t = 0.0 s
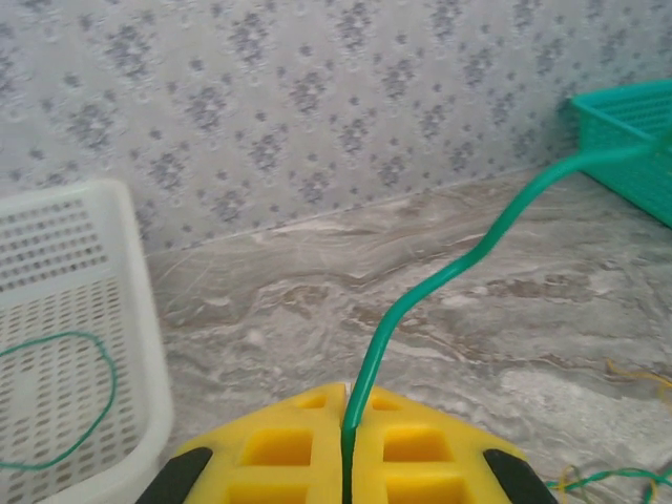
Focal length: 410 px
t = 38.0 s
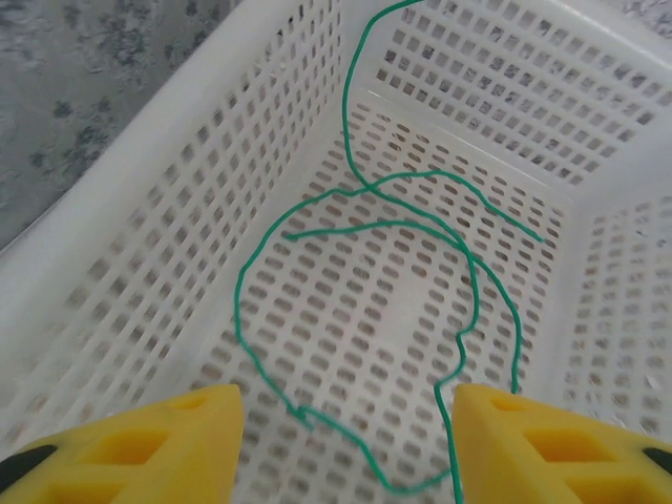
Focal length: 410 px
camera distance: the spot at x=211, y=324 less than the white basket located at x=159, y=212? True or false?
False
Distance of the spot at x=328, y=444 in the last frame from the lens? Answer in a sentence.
Its depth is about 207 millimeters.
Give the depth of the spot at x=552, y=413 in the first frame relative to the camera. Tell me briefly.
Around 348 millimeters.
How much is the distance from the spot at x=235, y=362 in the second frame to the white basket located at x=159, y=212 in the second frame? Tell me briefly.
~94 millimeters
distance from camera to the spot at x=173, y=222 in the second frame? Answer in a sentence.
I'd estimate 164 millimeters.
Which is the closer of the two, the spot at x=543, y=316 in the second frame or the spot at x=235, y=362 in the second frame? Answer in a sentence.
The spot at x=235, y=362 in the second frame is nearer.
